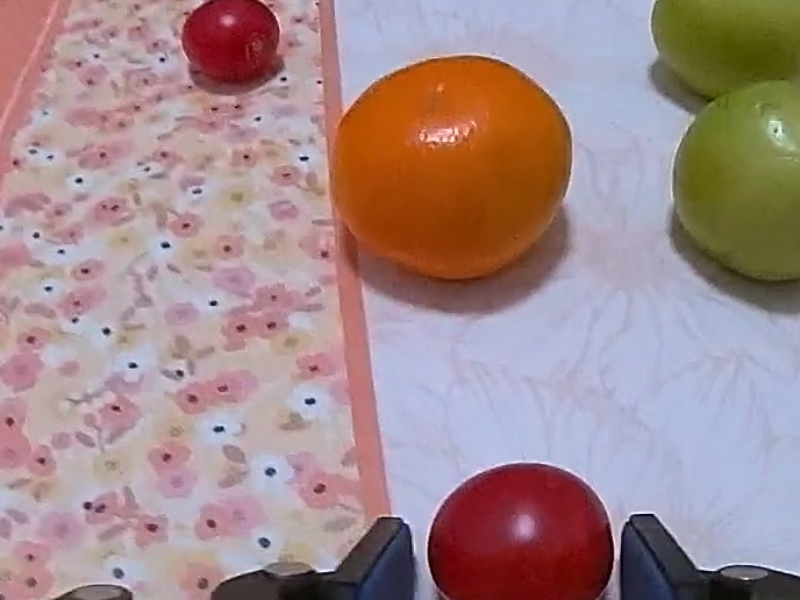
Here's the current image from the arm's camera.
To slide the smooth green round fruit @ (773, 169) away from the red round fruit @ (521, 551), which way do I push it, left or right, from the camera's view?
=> right
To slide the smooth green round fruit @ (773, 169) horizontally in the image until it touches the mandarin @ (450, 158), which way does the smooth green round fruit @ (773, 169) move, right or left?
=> left
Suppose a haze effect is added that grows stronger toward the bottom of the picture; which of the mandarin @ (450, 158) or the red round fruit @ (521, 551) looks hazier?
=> the red round fruit
